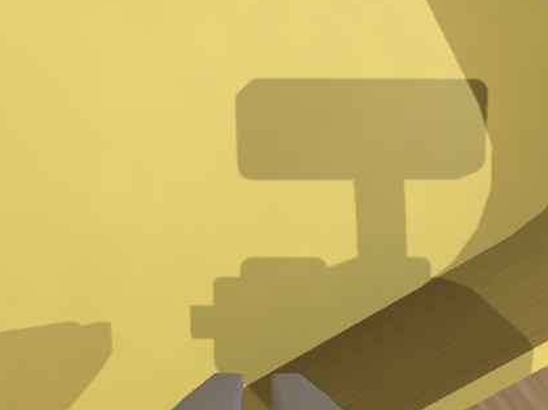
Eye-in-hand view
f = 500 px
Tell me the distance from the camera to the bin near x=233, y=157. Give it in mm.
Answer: 186
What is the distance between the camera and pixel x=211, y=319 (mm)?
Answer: 201
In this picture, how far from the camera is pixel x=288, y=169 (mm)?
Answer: 188
